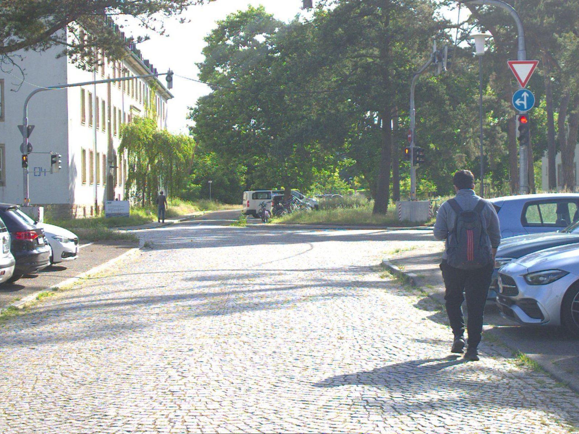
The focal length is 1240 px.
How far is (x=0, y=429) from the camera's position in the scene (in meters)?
8.06

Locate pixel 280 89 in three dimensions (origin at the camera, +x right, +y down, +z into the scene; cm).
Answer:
(-57, -770, 7551)

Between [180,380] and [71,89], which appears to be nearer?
[180,380]

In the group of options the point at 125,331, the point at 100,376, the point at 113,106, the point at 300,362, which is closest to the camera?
the point at 100,376

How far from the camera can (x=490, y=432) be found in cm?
801

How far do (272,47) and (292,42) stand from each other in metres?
1.42

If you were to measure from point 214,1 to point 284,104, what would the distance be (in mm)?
35929

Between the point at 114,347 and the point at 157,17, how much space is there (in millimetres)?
24490

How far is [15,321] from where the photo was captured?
15.5m

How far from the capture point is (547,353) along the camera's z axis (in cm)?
1211

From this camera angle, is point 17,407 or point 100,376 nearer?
point 17,407

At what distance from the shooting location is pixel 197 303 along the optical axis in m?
17.1

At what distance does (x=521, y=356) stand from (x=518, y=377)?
1376 millimetres

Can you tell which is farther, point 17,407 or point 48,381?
point 48,381

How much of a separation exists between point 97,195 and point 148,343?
60.8 metres

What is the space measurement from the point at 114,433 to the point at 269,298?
979 cm

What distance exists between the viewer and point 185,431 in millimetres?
7782

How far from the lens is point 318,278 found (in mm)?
22079

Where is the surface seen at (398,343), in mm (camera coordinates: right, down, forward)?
(1114, 1279, 12696)

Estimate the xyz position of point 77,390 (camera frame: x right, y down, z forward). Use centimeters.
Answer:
(-164, 134, 957)

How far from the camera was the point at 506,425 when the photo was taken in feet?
27.4

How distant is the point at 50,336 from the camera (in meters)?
13.6

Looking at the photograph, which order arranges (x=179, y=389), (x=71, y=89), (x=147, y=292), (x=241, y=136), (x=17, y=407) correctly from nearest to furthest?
1. (x=17, y=407)
2. (x=179, y=389)
3. (x=147, y=292)
4. (x=71, y=89)
5. (x=241, y=136)
